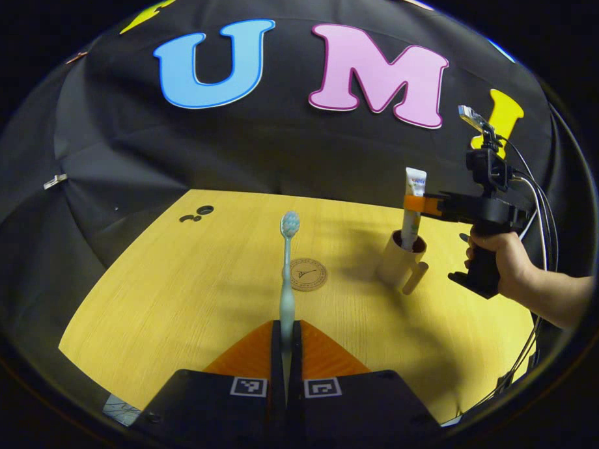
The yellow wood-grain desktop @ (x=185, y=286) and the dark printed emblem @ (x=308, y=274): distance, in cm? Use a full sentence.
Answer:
The distance separating the yellow wood-grain desktop @ (x=185, y=286) and the dark printed emblem @ (x=308, y=274) is roughly 24.1 cm.
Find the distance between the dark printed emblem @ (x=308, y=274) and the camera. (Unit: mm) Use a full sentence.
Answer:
The estimated depth of the dark printed emblem @ (x=308, y=274) from the camera is 396 mm.
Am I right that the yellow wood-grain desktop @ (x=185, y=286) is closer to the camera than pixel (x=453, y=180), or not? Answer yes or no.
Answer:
yes
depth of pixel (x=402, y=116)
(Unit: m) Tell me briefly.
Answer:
The z-distance from the camera to pixel (x=402, y=116) is 0.422 m.
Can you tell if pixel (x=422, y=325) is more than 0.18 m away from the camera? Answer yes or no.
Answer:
yes
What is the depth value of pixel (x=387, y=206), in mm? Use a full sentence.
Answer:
The estimated depth of pixel (x=387, y=206) from the camera is 652 mm.
